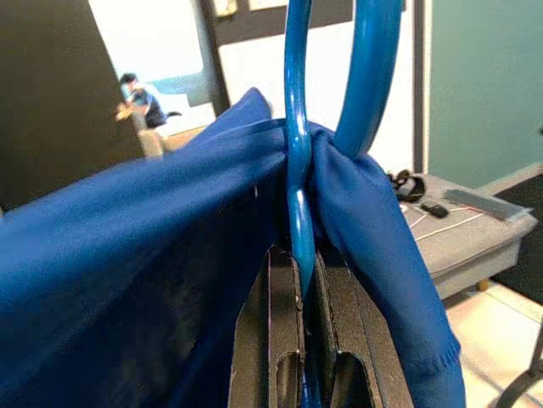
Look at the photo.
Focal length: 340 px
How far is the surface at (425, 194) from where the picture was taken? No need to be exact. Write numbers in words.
one hundred twelve centimetres
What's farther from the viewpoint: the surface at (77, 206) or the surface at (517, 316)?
the surface at (517, 316)
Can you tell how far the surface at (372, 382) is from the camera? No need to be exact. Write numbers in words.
six centimetres
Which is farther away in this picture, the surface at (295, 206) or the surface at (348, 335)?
the surface at (295, 206)
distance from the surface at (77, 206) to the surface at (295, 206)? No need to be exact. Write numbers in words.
five centimetres
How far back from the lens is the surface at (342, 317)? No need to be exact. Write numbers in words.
seven centimetres
